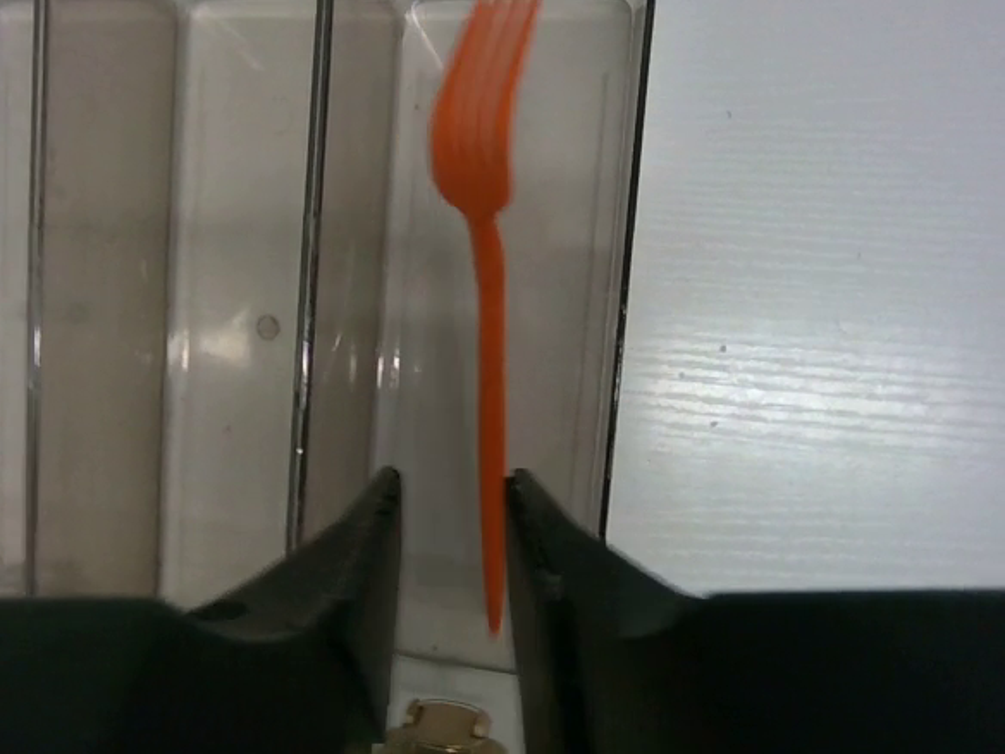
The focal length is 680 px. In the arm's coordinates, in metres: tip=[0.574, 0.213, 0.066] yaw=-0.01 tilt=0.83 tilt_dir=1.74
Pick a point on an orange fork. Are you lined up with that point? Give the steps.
Orange fork: at (475, 104)
Going straight down, the gripper lands at: (498, 443)
Offset right in the picture ≈ -0.006 m
Offset up in the picture ≈ 0.107 m
Picture right, in the arm's axes = (cos(yaw), sin(yaw)) = (cos(-0.01), sin(-0.01)) = (1.000, -0.010)
Picture up, in the arm's axes = (-sin(yaw), cos(yaw)) = (0.010, 1.000)
Move = offset right · picture right + offset up · picture up = -0.006 · (1.000, -0.010) + 0.107 · (0.010, 1.000) = (-0.005, 0.107) m
Target = tip + move = (0.574, 0.213) + (-0.005, 0.107) = (0.569, 0.320) m
Distance to move = √((-0.005)² + 0.107²) = 0.107 m
Lined up (within 0.02 m)? 0.107 ≥ 0.02, so no
